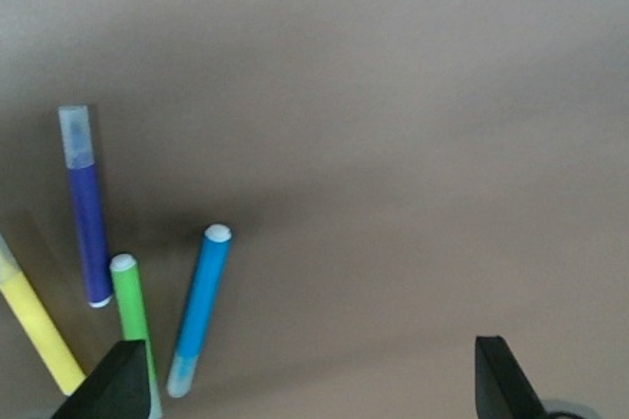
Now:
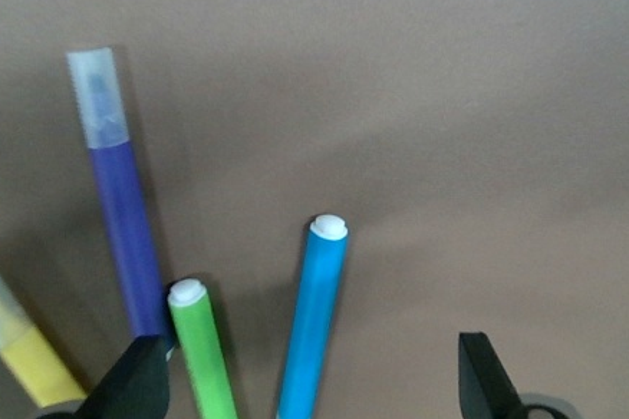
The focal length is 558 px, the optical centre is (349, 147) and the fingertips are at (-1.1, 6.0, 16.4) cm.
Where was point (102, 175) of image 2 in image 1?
[73, 185]
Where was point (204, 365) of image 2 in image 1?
[130, 309]
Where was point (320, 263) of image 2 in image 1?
[208, 263]
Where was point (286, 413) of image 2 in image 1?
[181, 349]
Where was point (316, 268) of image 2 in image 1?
[205, 266]
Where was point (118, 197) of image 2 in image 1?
[82, 198]
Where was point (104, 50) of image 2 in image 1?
[82, 107]
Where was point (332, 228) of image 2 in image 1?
[220, 234]
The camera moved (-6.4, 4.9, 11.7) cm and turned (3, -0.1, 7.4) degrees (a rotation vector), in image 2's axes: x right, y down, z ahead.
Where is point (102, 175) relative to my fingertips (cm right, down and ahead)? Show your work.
Match in image 1: (73, 185)
Lens distortion: small
Corrected for the turn = (73, 185) rotated by (-3, 0.1, -7.4) degrees = (82, 250)
Parallax in y = 250 - 175 = 75 px
Pixels from centre = 250 - 147 = 103 px
Depth = (focal length * move down - pixels from centre * move ahead) / parallax = (558 * 4.9 - 103 * 11.7) / 75 = (2734.2 - 1205.1) / 75 = 1529.1 / 75 = 20.4 cm
Right of the camera = (x - centre x) * depth / focal length = (102 - 349) * 20.4 / 558 = -9.0 cm
Down from the camera = (y - centre y) * depth / focal length = (175 - 147) * 20.4 / 558 = 1.0 cm
From the fingertips = (right, down, depth) - fingertips = (-9.0, 1.0, 20.4) - (-1.1, 6.0, 16.4) = (-7.9, -5.0, 4.0) cm
Between the fingers? no
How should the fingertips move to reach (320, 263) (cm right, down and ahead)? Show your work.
Match in image 1: (208, 263)
Lens distortion: small
Corrected for the turn = (208, 263) rotated by (-3, 0.1, -7.4) degrees = (225, 311)
Parallax in x = 225 - 320 = -95 px
Pixels from centre = 225 - 349 = -124 px
Depth = (focal length * move right - pixels from centre * move ahead) / parallax = (558 * (-6.4) - (-124) * 11.7) / (-95) = (-3571.2 - (-1450.8)) / (-95) = -2120.4 / (-95) = 22.3 cm
Right of the camera = (x - centre x) * depth / focal length = (320 - 349) * 22.3 / 558 = -1.2 cm
Down from the camera = (y - centre y) * depth / focal length = (263 - 147) * 22.3 / 558 = 4.6 cm
From the fingertips = (right, down, depth) - fingertips = (-1.2, 4.6, 22.3) - (-1.1, 6.0, 16.4) = (-0.1, -1.4, 5.9) cm
Between the fingers? no
